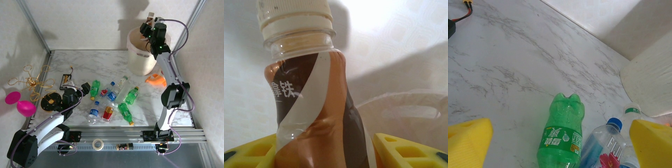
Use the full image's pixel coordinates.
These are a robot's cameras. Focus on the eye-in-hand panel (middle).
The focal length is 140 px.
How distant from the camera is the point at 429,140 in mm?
248

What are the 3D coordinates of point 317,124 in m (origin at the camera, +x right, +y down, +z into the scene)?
(-0.009, 0.019, 0.064)

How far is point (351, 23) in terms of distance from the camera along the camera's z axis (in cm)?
22.2

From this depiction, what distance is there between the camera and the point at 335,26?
8.86 inches

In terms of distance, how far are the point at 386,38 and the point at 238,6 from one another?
0.241 m

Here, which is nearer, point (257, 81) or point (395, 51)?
point (395, 51)

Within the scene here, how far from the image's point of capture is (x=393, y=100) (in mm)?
232

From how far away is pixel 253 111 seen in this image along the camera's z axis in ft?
1.166

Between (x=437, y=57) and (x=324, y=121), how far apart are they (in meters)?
0.279

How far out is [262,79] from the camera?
29.3 centimetres

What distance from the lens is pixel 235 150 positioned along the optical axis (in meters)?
0.065

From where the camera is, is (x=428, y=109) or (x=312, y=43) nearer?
(x=312, y=43)

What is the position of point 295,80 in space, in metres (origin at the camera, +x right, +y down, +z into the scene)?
(-0.018, -0.002, 0.063)

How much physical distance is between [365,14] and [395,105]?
157mm

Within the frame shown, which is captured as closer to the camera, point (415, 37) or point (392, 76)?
point (415, 37)

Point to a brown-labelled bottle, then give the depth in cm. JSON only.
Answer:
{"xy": [311, 115], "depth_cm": 6.5}

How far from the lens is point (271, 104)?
1.107 ft

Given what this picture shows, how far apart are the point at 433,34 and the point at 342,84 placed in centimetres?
24.0
